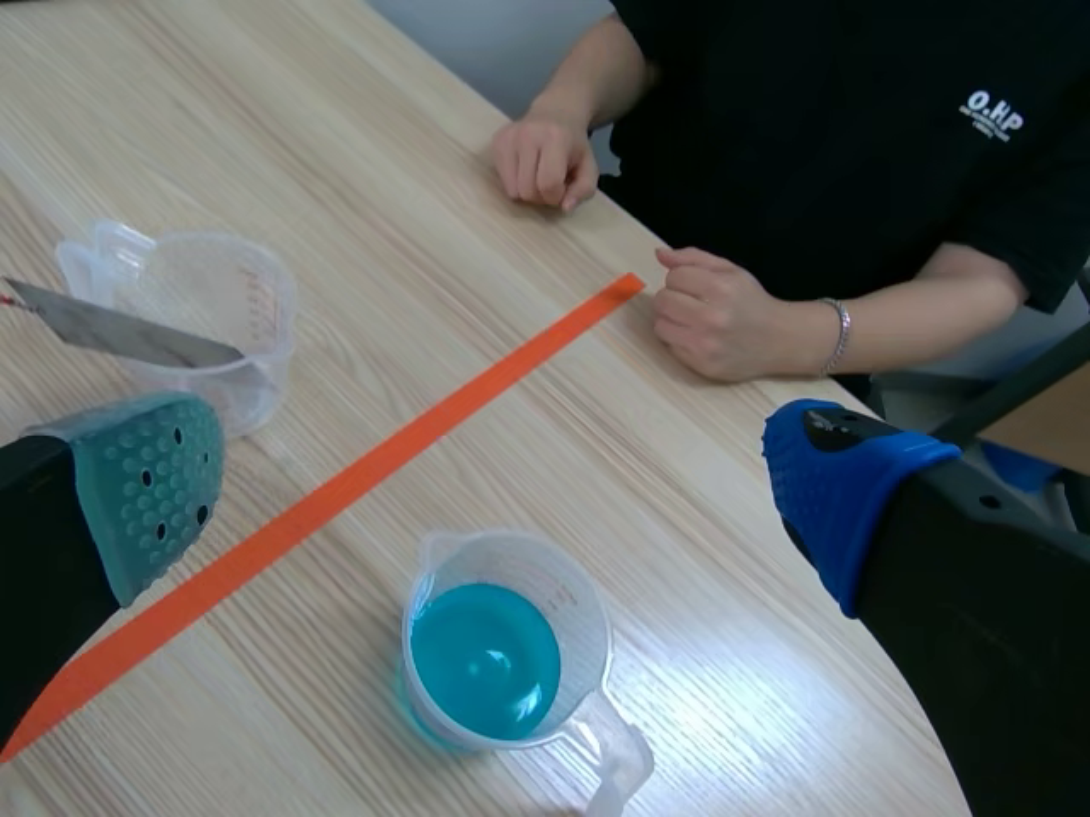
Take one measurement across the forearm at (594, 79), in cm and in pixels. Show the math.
Actual size ≈ 7.9 cm
Edge pixels: (567, 56), (629, 110)
Apparent size = √((629 - 567)² + (110 - 56)²) = 82 px
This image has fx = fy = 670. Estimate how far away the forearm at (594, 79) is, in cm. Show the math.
Depth = focal length × actual size / apparent size = 670 × 7.9 / 82 = 64.5 cm
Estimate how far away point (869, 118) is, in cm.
53.5
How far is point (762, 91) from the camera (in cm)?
56.5
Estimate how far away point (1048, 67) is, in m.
0.492
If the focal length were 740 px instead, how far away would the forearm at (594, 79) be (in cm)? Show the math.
Depth = focal length × actual size / apparent size = 740 × 7.9 / 82 = 71.3 cm
